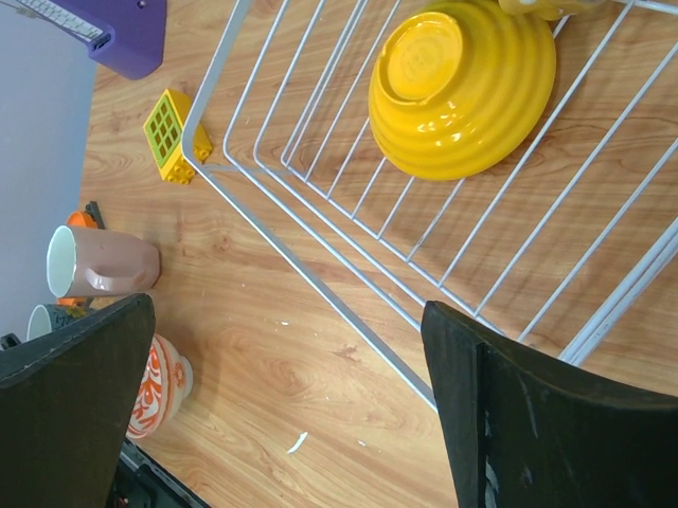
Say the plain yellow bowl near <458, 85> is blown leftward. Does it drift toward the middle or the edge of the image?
the middle
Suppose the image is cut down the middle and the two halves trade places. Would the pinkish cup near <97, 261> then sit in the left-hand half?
no
